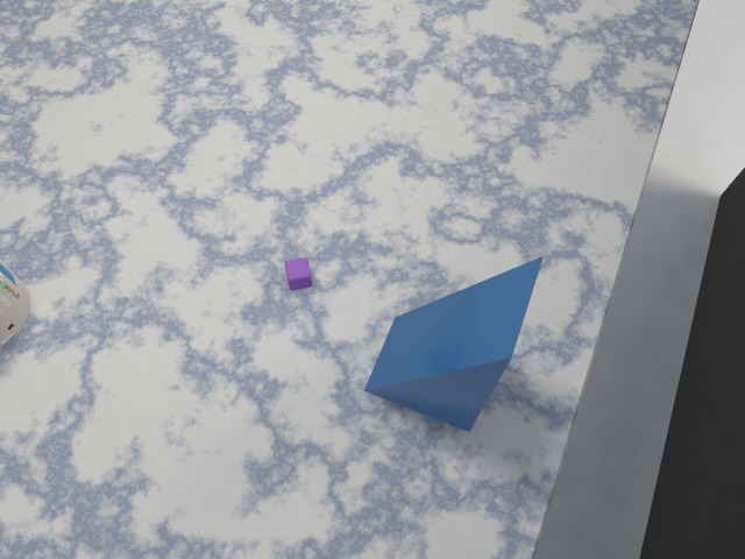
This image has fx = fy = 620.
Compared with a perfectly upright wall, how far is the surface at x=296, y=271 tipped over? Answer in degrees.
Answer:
89°
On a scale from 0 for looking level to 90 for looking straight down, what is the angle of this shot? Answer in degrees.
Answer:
62°
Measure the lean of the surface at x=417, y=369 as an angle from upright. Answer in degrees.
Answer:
29°
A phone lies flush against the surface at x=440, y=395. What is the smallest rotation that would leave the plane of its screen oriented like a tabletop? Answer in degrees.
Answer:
90°
